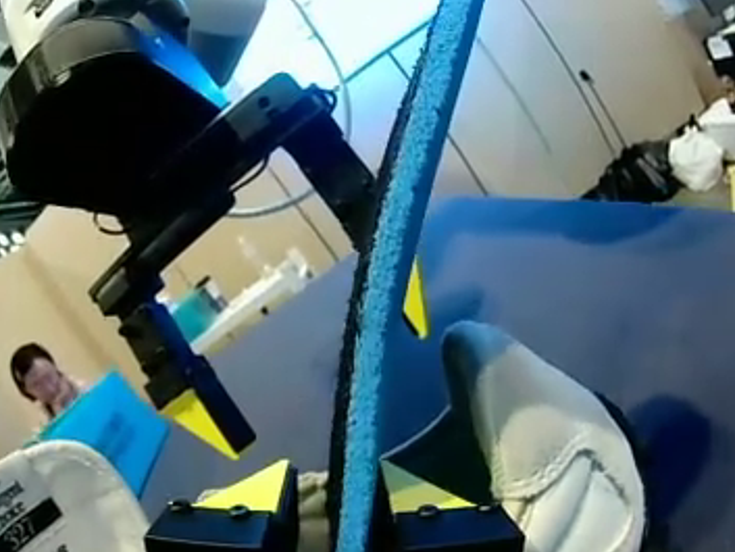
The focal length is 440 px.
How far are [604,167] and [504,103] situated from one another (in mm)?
679

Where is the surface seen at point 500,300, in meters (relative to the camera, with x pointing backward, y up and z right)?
(-0.377, -0.021, 0.118)

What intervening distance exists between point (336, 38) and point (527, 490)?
1.667m

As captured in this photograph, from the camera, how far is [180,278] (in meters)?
2.289

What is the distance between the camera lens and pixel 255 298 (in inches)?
67.33

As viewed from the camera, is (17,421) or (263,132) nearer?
(263,132)

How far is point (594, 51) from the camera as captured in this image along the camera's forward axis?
1948 mm

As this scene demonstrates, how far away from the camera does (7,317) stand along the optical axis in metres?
1.928

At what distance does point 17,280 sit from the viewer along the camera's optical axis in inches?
82.95

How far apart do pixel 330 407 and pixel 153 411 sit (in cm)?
41.3

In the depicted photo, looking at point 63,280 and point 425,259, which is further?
point 63,280

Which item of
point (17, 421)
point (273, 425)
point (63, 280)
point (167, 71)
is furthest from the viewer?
point (63, 280)

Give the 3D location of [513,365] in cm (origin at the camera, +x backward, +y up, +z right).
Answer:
(-9.5, -2.0, 3.3)

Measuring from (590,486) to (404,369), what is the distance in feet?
0.959

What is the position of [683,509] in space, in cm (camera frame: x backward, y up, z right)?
(-12.3, -8.9, 12.9)

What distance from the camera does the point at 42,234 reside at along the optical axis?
7.254 feet

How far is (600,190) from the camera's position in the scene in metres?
2.117

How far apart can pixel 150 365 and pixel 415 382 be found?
22.7 centimetres

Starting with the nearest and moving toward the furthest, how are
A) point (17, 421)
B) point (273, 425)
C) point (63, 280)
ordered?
point (273, 425), point (17, 421), point (63, 280)

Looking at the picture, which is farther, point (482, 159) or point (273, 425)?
point (482, 159)

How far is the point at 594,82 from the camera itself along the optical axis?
2.003 meters

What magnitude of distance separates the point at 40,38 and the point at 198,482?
0.434m

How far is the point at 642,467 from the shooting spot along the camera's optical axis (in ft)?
0.509
